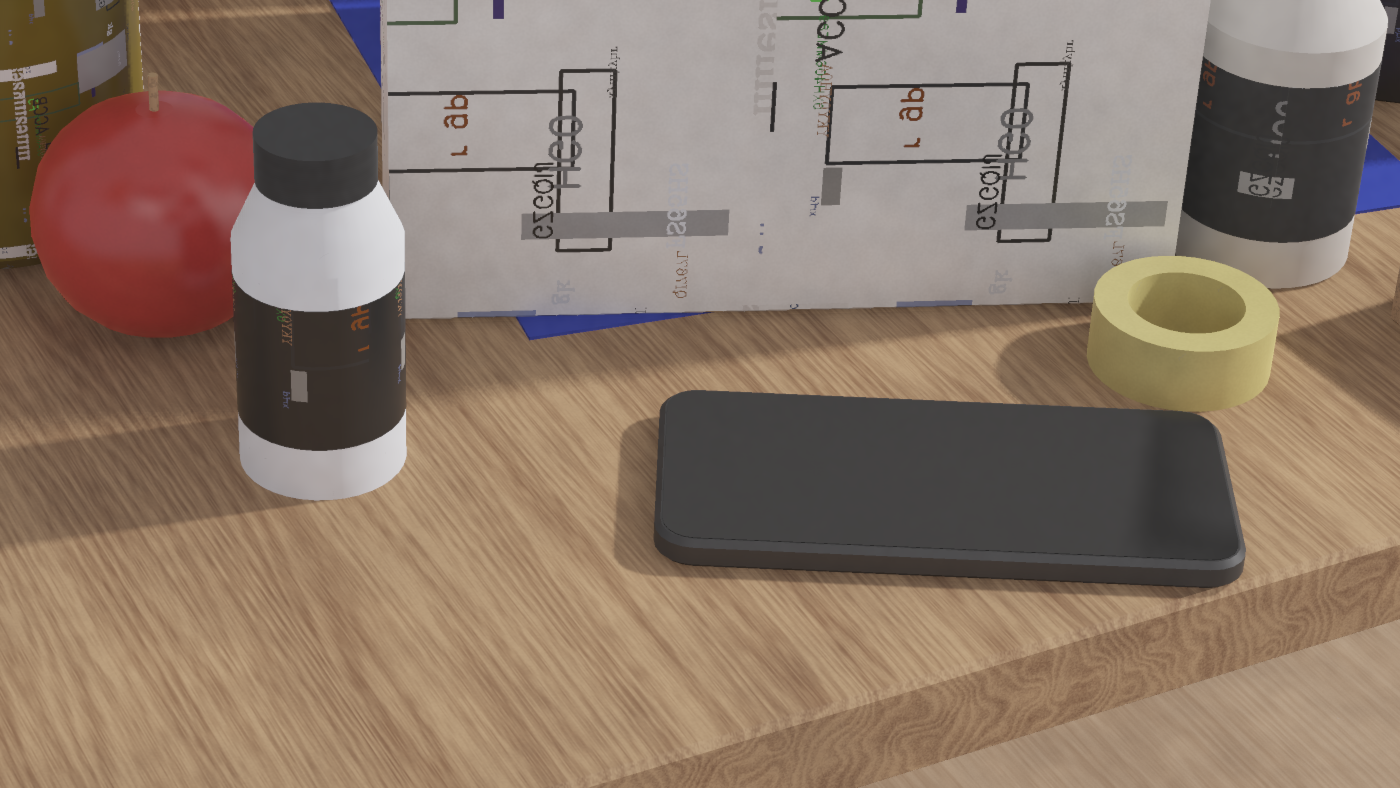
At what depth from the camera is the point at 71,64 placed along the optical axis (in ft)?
2.857

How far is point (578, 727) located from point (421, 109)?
0.192m

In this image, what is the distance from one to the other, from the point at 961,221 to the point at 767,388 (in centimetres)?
7.4

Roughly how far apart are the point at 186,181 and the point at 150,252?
0.067 feet

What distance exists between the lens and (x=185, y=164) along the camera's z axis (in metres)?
0.836

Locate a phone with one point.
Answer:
[945,489]

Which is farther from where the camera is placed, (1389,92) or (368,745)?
(1389,92)

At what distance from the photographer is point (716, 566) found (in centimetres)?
79.4

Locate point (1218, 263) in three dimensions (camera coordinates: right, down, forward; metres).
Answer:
(0.143, -0.036, 0.892)

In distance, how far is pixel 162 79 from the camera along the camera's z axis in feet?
3.277

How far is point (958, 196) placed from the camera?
2.893 ft

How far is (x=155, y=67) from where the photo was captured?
39.58 inches

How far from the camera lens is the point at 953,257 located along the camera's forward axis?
2.927 ft

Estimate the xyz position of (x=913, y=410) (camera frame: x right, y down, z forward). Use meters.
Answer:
(0.056, 0.004, 0.843)

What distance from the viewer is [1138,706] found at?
6.505ft

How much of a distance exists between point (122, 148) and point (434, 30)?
8.6 centimetres

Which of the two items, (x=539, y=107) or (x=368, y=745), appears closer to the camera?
(x=368, y=745)
